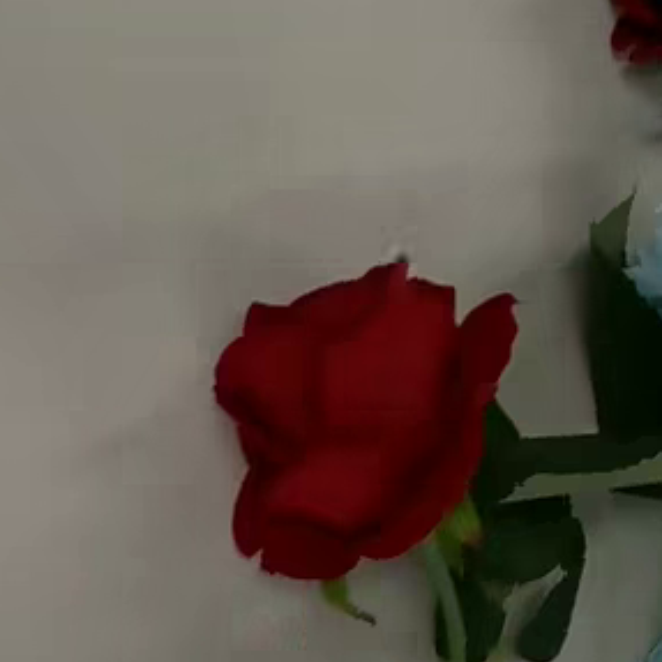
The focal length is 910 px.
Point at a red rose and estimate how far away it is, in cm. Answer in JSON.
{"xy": [370, 418], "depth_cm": 21.3}
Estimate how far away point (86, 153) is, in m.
0.253
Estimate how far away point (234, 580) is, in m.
0.264
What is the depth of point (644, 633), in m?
0.324
